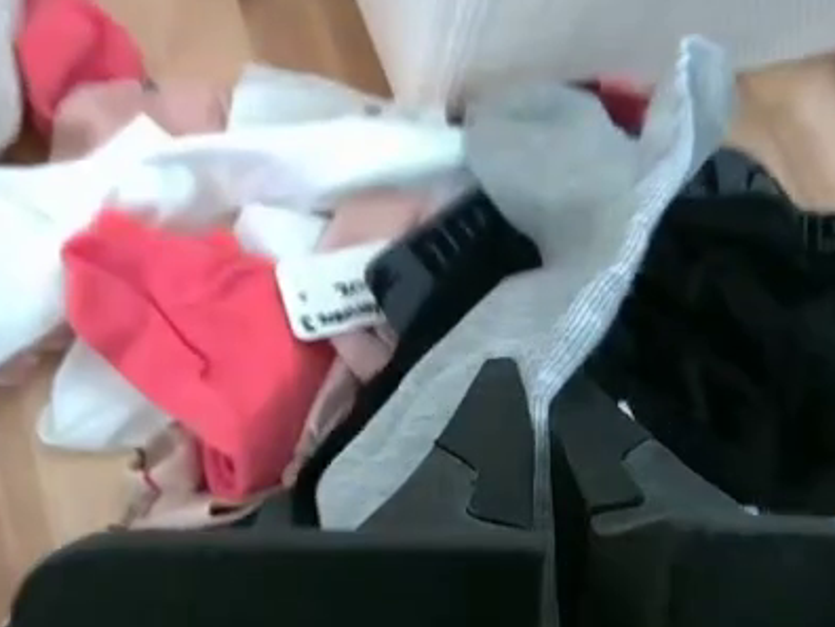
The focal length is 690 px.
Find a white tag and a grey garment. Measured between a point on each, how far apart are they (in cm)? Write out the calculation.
White tag: pixel (321, 283), depth ≈ 27.1 cm
Grey garment: pixel (532, 146), depth ≈ 27.0 cm
Difference across the image ≈ 9.9 cm
Depth difference = 27.1 - 27.0 = 0.1 cm
Distance = √(difference across the image² + depth difference²) = √(9.9² + 0.1²) = 9.9 cm
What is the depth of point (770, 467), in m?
0.29
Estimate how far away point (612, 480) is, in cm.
6.7
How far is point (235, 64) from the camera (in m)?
0.38
